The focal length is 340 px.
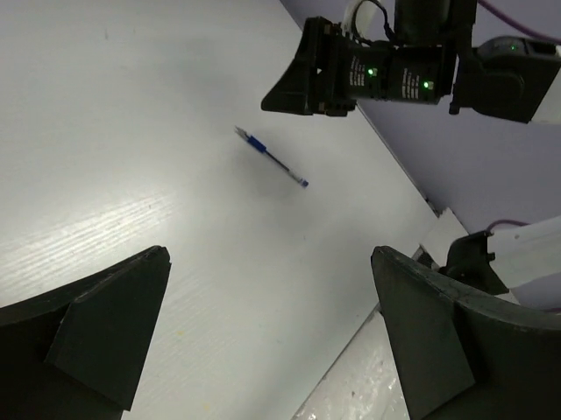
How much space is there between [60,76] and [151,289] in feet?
1.166

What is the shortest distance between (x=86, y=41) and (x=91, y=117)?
11.5 centimetres

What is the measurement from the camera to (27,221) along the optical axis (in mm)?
293

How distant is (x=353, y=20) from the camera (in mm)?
361

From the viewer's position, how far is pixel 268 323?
1.262ft

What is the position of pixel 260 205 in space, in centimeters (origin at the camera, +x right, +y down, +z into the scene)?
(-2.9, -1.3, 45.6)

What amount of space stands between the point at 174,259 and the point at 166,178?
9.8 centimetres

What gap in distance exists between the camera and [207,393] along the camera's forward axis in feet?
1.038

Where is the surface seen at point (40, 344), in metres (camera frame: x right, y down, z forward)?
(-0.052, 0.028, 0.073)

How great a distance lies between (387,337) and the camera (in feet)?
1.573

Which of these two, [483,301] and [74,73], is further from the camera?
[74,73]

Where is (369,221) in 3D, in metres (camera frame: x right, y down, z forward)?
(0.146, 0.012, 0.579)

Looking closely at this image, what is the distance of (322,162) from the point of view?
22.67 inches

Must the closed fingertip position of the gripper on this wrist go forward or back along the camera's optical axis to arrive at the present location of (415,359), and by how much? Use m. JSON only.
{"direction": "back", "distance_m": 0.044}

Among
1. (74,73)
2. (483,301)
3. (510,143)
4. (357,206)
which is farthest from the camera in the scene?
(510,143)

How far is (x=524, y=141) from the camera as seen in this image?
634mm

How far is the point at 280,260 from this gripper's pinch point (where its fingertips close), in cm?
28.7

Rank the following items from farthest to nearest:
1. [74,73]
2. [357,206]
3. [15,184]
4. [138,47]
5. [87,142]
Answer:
[357,206] > [138,47] > [74,73] > [87,142] > [15,184]

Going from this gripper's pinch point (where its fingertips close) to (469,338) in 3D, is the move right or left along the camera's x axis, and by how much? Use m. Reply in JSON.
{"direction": "right", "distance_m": 0.047}

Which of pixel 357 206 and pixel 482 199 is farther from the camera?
pixel 482 199

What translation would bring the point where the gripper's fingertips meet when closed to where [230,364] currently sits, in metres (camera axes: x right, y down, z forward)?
(-0.046, 0.133, 0.191)

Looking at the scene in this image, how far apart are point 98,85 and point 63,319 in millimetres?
393

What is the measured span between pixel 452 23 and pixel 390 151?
1.551 ft

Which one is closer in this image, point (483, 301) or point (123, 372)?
point (483, 301)

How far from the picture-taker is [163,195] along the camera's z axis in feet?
1.245

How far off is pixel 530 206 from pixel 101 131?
0.751 meters

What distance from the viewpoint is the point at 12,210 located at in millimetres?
291
